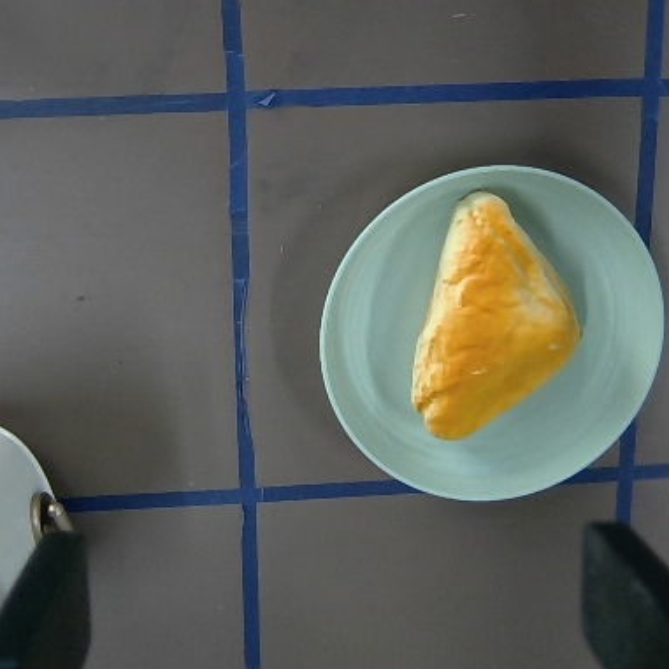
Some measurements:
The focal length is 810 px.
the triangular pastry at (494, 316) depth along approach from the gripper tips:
10.7 in
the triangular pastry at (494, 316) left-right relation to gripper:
right
